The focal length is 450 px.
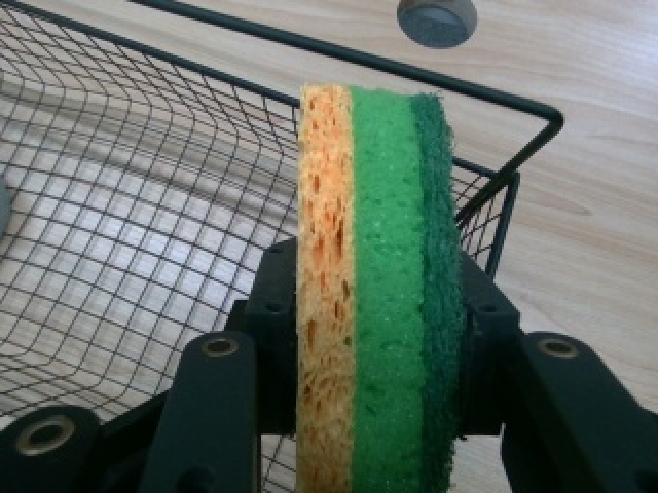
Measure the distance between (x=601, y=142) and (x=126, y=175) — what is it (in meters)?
0.27

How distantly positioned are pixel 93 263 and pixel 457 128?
0.689 feet

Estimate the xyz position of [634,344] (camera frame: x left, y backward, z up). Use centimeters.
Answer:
(-15.1, -22.3, -4.9)

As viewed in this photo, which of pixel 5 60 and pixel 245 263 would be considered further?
pixel 5 60

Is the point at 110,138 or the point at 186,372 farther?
the point at 110,138

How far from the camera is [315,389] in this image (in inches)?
2.79

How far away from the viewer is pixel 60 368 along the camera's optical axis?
214 millimetres

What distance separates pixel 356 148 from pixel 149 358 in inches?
7.15

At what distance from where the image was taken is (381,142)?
77 millimetres

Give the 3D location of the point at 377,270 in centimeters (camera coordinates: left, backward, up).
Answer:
(-0.8, -7.1, -0.4)

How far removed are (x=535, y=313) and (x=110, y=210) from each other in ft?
0.75

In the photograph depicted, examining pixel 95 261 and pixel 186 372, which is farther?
pixel 95 261

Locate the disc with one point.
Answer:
(439, 19)

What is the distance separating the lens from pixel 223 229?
234 millimetres

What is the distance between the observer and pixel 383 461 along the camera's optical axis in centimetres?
7.0

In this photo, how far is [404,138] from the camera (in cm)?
7.8

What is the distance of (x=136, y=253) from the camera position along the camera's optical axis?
0.23 metres

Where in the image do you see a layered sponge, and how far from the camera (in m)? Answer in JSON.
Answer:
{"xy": [377, 278], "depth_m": 0.071}

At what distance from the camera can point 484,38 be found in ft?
0.89
